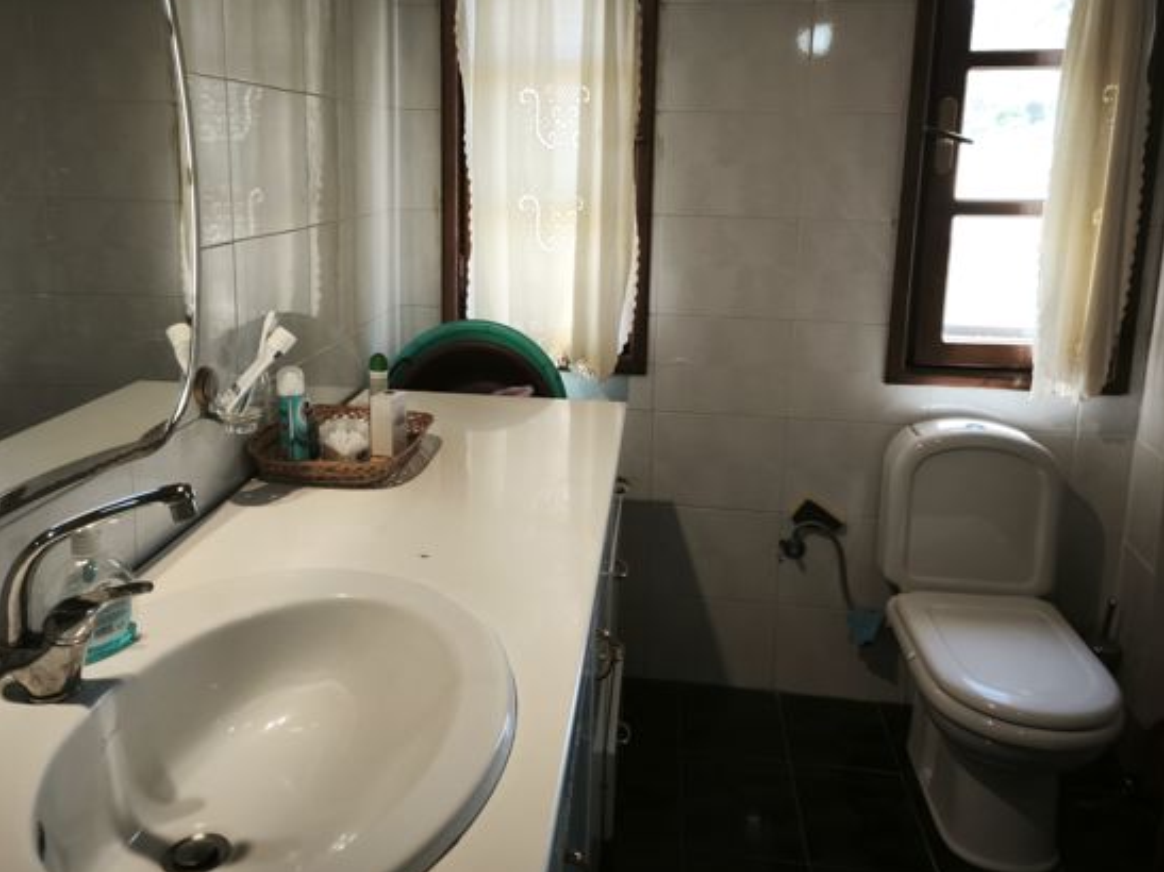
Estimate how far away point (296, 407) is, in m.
1.78
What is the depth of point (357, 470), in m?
1.82
